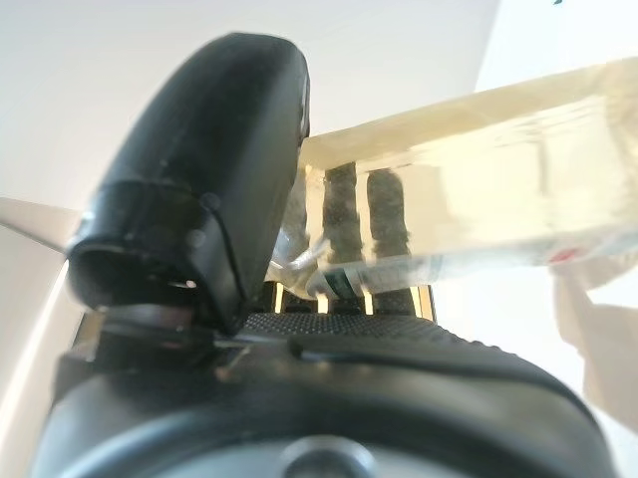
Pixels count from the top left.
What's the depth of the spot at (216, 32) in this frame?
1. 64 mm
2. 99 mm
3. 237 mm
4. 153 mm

3.

